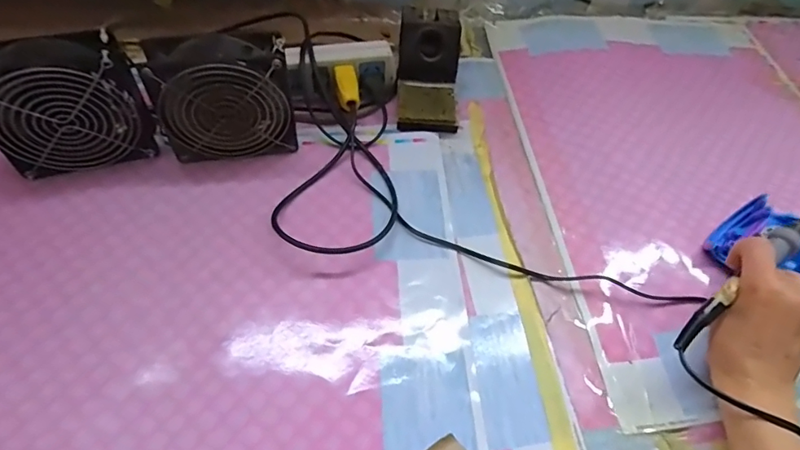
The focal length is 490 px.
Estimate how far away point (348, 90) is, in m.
0.528
